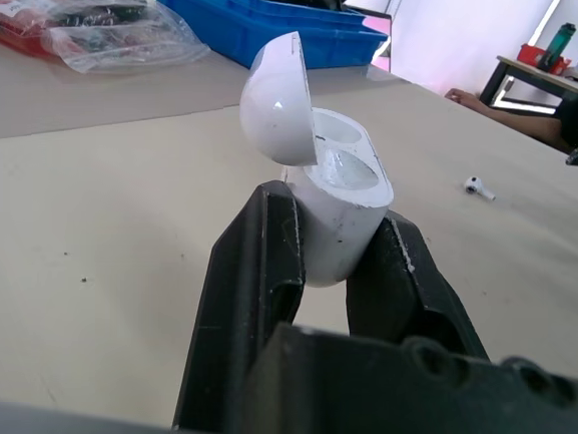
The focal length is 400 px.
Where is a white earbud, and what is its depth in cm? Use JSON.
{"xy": [473, 185], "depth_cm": 37.3}
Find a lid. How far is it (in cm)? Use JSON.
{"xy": [277, 117], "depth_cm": 6.6}
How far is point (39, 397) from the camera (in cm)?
13.4
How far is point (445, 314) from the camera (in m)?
0.063
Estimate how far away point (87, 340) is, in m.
0.154
